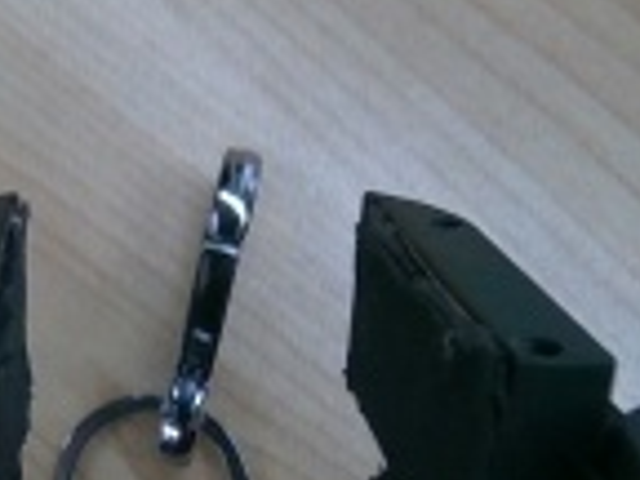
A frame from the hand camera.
Tell me the depth offset from point [411, 388] to point [304, 131]. (in centimetres) Just the number.
Answer:
7.3
Tell me the depth offset from point [526, 477] to point [273, 424]. (in centimetres) Just the number.
Answer:
7.6
Estimate the true distance between point [304, 131] and point [491, 171]. (in centimetres) Just the number.
Answer:
3.2
